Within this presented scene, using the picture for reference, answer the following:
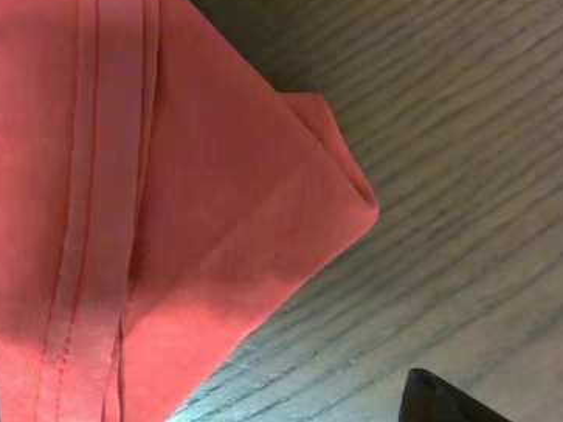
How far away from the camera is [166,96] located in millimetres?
146

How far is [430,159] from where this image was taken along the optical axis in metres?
0.160

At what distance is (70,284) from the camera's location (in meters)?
0.143

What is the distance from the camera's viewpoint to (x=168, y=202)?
147 mm

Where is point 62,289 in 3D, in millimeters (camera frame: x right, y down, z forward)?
(-66, 24, 143)

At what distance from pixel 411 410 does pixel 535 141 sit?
0.338 feet

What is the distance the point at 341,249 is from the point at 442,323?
3.9cm

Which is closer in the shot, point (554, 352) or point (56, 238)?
point (56, 238)

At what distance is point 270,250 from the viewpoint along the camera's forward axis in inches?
5.93

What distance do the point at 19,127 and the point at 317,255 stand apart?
97 millimetres

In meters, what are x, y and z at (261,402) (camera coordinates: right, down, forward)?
(-0.006, 0.059, 0.153)

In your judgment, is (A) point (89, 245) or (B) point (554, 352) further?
(B) point (554, 352)

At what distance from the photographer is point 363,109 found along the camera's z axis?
0.157 m

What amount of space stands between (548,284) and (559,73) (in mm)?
63

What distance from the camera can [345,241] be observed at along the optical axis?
0.500 ft

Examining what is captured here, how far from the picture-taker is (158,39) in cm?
14.5

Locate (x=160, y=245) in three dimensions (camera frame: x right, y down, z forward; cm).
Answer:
(-3.6, 1.0, 14.7)

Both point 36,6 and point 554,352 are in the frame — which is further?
point 554,352

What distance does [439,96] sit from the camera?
0.160 meters

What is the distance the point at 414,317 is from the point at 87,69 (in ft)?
0.404

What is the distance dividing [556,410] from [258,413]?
90mm
